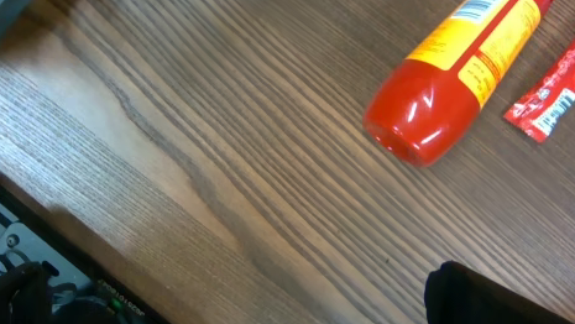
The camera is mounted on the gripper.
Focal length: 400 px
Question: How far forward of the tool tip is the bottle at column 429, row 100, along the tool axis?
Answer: 0.167 m in the pointing direction.

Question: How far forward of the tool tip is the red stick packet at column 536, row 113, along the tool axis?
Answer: 0.199 m in the pointing direction.

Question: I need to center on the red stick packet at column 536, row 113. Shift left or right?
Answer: Going by the photo, right.

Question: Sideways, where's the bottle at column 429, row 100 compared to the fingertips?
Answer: About 0.116 m right.

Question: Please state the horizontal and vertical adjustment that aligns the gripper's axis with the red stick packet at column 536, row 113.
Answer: The gripper should go 0.212 m right and 0.035 m down.

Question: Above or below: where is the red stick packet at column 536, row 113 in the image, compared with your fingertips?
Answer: The red stick packet at column 536, row 113 appears above the fingertips in the image.

